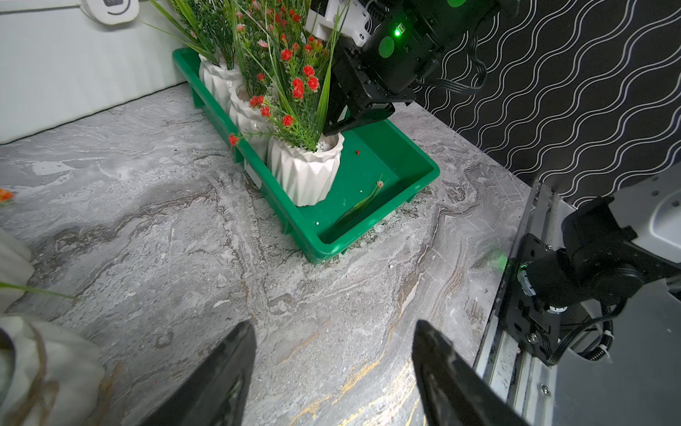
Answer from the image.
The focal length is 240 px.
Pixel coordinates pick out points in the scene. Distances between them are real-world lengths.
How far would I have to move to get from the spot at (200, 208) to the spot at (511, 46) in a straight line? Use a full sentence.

Going straight from the spot at (200, 208) to the spot at (511, 46) covers 62.9cm.

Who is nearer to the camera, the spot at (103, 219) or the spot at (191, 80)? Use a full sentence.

Out of the spot at (103, 219) and the spot at (191, 80), closest to the camera is the spot at (103, 219).

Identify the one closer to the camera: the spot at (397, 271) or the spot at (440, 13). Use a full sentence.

When the spot at (397, 271) and the spot at (440, 13) are compared by distance to the camera, the closer is the spot at (440, 13).

